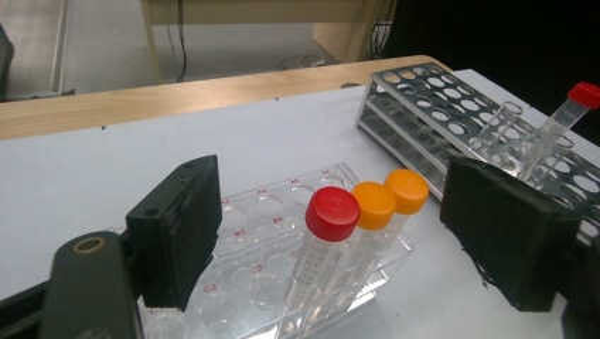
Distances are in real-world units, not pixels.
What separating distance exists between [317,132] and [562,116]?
225 millimetres

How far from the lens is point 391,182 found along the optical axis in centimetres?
14.5

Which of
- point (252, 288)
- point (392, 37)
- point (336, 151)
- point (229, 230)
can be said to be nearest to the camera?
point (252, 288)

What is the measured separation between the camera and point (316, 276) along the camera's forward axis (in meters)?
0.149

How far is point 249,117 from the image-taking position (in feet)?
1.199

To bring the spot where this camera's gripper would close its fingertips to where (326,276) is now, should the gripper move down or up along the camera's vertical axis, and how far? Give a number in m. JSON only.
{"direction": "down", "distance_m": 0.052}

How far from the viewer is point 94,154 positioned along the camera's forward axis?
0.290 m

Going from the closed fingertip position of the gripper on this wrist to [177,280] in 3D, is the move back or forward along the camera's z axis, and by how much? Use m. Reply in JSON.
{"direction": "back", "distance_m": 0.046}

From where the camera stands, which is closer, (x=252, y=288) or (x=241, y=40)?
(x=252, y=288)

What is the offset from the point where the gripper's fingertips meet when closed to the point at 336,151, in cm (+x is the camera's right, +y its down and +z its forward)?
(3.0, -2.2, 23.3)

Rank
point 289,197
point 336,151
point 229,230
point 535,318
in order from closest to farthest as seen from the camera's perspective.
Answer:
point 229,230
point 289,197
point 535,318
point 336,151

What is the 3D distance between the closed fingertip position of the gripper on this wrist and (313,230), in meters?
0.026

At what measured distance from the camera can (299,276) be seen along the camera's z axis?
15.2cm

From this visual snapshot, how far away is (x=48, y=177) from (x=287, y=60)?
1911 mm

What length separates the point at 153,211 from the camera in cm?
6.3

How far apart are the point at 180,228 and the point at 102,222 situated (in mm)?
220

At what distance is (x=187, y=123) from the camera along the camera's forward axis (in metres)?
0.342

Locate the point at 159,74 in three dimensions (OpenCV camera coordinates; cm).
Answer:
(-69.2, -47.1, 150.4)

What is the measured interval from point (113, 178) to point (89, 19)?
2.431m

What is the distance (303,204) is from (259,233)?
0.117 ft

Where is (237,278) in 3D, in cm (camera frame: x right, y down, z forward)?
(-3.2, 5.5, 15.5)

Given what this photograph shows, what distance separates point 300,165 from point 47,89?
1700mm

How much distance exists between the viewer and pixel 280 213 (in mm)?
187

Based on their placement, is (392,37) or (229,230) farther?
(392,37)

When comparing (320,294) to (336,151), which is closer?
(320,294)

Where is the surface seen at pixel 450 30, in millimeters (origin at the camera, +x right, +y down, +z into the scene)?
(604, -560, 1222)

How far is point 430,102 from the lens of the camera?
306 mm
